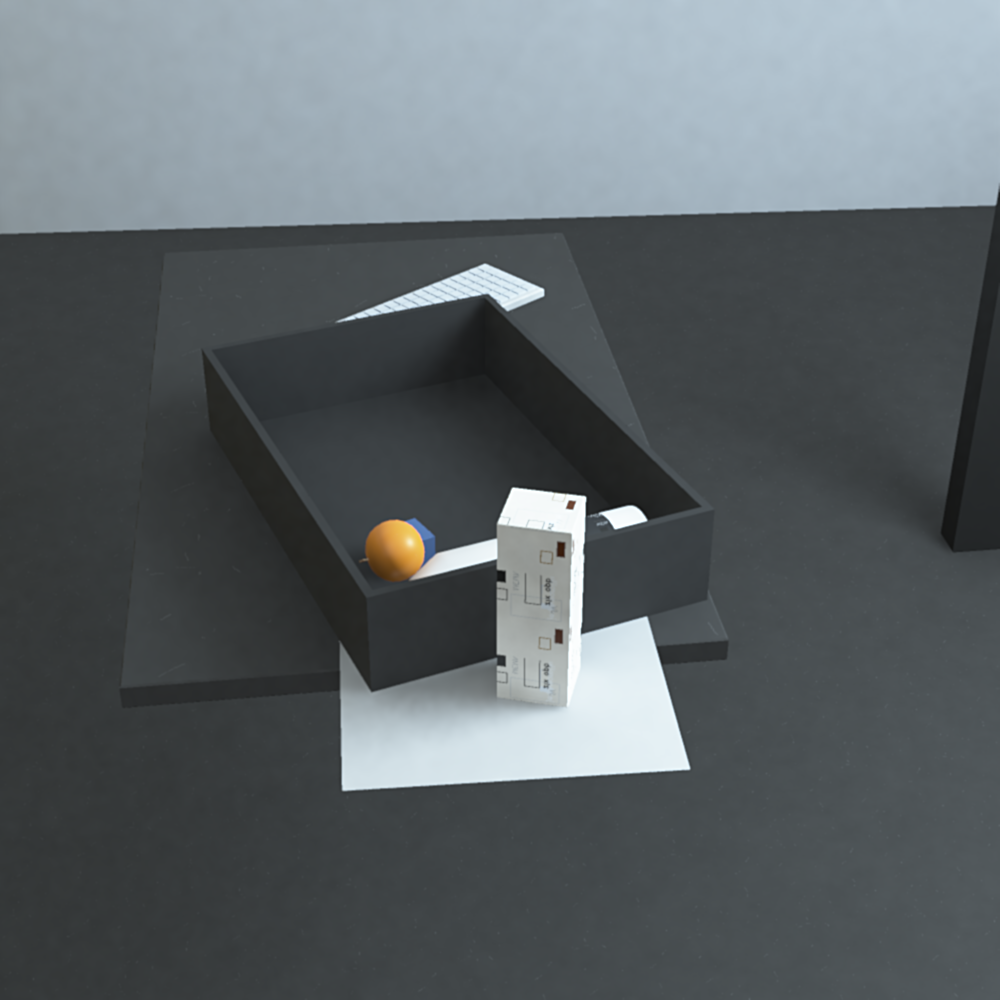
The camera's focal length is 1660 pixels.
the box seen at (539,596) camera depth:
163cm
farther target (pixel (606,565), pixel (965,833)):
Pixel (965,833)
sensor-to-pixel (218,439) distance:
215cm
viewer distance to pixel (32,569):
311cm
